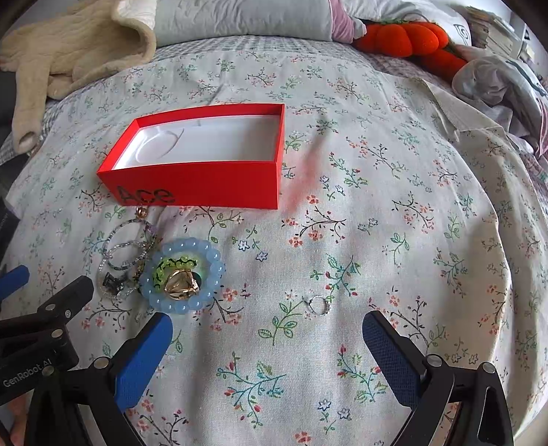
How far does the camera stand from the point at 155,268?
0.564ft

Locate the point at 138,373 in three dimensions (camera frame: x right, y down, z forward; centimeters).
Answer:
(-5.1, 5.5, 6.0)

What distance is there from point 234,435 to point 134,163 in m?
0.263

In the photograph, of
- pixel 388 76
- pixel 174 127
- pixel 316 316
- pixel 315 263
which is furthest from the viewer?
pixel 388 76

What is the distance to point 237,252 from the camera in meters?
0.186

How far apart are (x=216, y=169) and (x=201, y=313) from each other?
0.360ft

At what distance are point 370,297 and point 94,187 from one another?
338 mm

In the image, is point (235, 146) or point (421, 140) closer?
point (235, 146)

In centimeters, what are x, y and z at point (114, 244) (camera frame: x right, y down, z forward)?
(-16.5, 1.8, 19.3)

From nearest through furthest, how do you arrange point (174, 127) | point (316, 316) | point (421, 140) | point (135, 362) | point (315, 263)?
point (135, 362) → point (316, 316) → point (315, 263) → point (174, 127) → point (421, 140)

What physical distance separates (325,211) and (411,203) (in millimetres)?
105

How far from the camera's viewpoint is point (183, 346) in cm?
13.9

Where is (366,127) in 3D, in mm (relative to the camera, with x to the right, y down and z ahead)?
(131, -138, 285)

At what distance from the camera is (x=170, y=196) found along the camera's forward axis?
20.1 cm

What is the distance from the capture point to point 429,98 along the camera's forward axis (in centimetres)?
34.9

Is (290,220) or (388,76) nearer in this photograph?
(290,220)

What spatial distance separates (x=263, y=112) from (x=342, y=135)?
113mm

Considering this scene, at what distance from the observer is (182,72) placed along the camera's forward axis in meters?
0.372

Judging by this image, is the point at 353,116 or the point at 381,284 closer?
the point at 381,284

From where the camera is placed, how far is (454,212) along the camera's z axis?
0.214 m

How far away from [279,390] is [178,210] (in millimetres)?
180

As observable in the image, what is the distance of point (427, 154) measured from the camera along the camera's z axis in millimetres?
267

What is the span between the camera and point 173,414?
0.107 meters
